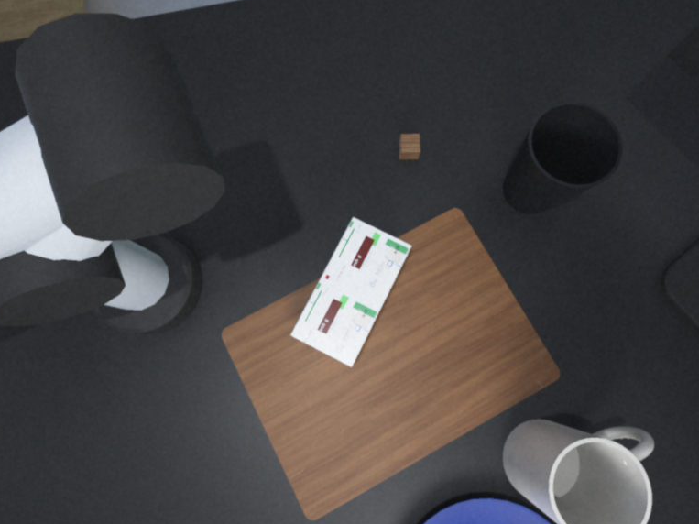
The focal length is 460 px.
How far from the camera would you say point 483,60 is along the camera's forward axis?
547 millimetres

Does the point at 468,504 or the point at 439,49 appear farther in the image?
the point at 439,49

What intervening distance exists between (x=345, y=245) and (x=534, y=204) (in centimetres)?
20.0

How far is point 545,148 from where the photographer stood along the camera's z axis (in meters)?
0.48

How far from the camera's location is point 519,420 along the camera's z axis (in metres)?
0.46

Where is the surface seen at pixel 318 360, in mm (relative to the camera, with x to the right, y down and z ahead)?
(-32, 101, 476)

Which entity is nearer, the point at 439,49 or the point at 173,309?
the point at 173,309

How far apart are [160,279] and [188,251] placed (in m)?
0.05

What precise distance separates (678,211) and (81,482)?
26.94 inches

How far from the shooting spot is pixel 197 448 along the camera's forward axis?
462mm

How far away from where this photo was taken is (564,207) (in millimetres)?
507

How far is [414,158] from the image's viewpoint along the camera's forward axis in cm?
51.8

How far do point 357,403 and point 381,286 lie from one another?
13.2 centimetres

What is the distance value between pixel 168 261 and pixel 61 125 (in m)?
0.27

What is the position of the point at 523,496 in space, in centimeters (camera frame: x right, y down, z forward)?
(16.9, 22.8, 44.8)

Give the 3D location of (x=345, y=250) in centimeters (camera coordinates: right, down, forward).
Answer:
(-0.3, -1.1, 42.6)

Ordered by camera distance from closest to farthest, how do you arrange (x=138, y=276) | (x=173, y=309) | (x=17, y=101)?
(x=138, y=276)
(x=173, y=309)
(x=17, y=101)

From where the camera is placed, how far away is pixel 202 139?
24.2 centimetres

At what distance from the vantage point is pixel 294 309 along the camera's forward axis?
19.19 inches

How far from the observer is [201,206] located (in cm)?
26.8

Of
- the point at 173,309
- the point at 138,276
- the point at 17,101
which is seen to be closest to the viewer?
the point at 138,276

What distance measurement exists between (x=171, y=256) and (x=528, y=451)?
1.251 feet

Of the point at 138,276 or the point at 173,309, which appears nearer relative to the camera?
the point at 138,276
